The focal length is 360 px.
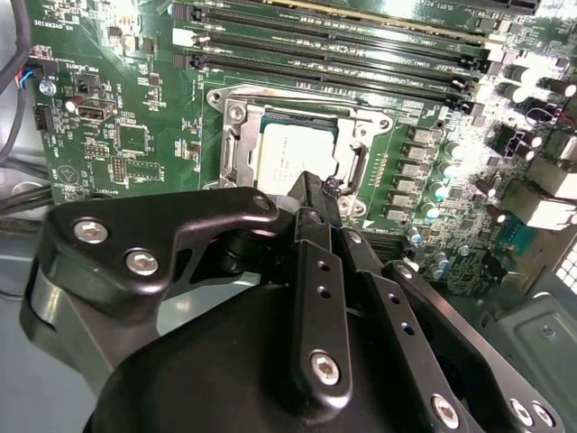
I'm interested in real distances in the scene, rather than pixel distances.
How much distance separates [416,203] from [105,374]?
204 mm

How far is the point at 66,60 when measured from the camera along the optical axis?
0.180m

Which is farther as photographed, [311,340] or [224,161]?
[224,161]

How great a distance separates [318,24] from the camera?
17.2 centimetres

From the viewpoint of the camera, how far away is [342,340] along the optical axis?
0.237 feet

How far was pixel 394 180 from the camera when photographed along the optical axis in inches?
8.61

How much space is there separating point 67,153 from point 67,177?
1.5 centimetres

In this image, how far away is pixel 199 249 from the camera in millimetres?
96

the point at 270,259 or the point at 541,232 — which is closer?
the point at 270,259

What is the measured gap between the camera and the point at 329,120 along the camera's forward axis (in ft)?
0.639

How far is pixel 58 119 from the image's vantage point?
19.5 cm

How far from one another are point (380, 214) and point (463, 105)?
8.0 centimetres

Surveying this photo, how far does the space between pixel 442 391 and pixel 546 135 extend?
0.654ft

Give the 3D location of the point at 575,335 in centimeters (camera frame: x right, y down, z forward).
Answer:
(15.2, 6.3, 18.5)

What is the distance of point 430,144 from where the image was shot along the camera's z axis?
0.678ft

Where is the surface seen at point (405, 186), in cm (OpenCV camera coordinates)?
(7.1, -1.7, 21.3)

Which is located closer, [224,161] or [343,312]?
[343,312]

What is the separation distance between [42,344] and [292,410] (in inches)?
2.22

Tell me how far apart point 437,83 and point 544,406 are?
0.156 m

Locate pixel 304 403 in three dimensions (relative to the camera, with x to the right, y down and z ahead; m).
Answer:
(0.003, 0.032, 0.060)

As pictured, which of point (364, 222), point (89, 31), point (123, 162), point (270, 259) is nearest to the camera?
point (270, 259)

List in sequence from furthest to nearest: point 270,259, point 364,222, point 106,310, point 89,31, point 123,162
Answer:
point 364,222, point 123,162, point 89,31, point 270,259, point 106,310

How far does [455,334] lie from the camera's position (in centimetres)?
9.7
